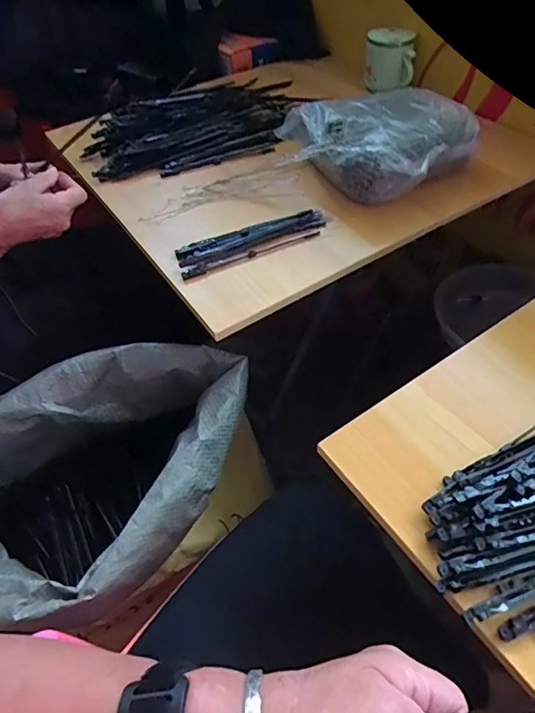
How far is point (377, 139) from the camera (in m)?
0.607
